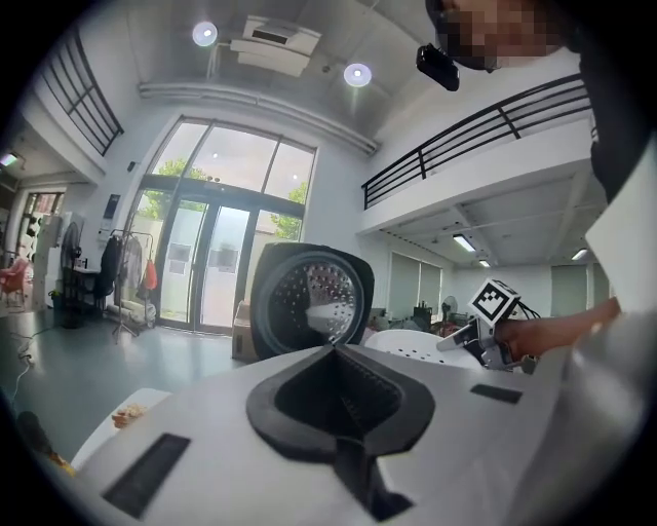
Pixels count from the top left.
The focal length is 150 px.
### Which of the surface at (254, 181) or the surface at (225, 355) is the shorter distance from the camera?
The surface at (225, 355)

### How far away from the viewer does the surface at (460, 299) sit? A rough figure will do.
About 4.9 meters

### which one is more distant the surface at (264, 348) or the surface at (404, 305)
The surface at (404, 305)

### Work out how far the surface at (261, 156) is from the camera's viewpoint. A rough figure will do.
About 2.8 meters

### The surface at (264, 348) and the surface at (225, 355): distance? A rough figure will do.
About 2.2 meters

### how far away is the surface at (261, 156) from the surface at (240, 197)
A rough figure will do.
About 1.1 meters

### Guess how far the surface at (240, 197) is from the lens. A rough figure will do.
About 2.6 meters

